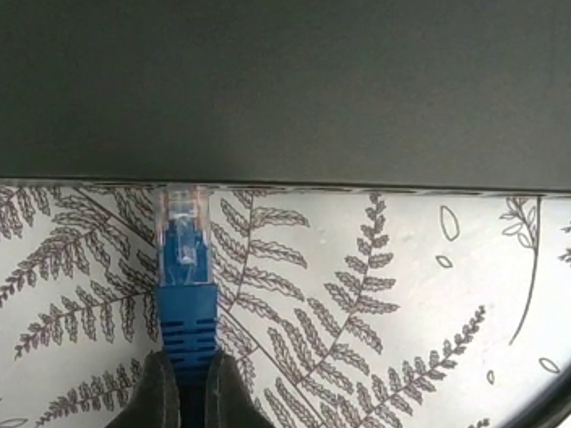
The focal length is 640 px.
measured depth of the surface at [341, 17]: 13.2 centimetres
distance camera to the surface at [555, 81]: 13.8 centimetres
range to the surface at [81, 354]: 14.7 centimetres
